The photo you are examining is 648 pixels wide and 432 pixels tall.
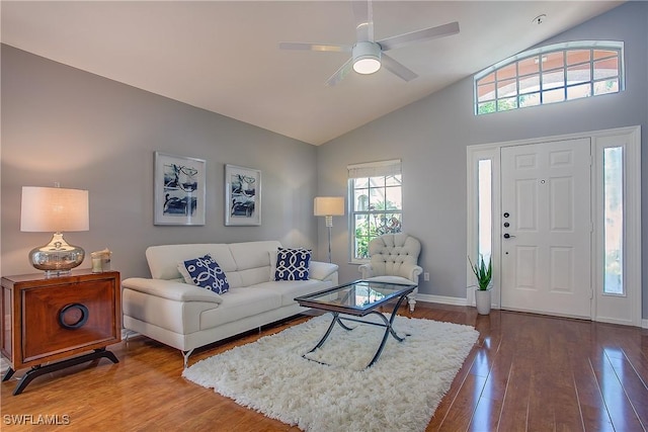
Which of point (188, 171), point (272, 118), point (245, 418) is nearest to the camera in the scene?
point (245, 418)

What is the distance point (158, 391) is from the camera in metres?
2.27

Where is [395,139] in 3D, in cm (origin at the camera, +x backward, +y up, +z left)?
(-512, 117, -109)

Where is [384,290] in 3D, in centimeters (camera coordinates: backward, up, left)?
(-319, -71, -57)

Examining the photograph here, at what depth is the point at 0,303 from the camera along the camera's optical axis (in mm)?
2504

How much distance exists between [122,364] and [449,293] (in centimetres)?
389

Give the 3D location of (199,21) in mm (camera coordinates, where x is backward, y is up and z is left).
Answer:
(-2715, 1568, 1000)

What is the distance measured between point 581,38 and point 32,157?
5730 mm

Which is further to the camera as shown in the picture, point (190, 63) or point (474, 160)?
point (474, 160)

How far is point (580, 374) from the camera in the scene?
2473mm

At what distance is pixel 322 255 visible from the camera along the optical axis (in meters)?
5.86

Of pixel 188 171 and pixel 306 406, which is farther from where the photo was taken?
pixel 188 171

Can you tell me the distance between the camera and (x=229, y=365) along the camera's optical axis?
2561 mm

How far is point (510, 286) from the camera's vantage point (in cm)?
432

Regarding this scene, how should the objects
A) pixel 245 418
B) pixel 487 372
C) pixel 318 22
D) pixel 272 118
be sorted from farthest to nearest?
1. pixel 272 118
2. pixel 318 22
3. pixel 487 372
4. pixel 245 418

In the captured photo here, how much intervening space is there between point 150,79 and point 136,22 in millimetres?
806

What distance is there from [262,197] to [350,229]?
1.60 meters

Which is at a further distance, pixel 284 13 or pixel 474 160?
pixel 474 160

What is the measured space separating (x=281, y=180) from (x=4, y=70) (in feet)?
10.6

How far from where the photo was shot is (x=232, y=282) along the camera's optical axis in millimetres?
3756

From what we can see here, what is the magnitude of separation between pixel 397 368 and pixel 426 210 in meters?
2.82

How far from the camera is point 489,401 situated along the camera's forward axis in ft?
6.96

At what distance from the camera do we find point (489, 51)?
401 cm
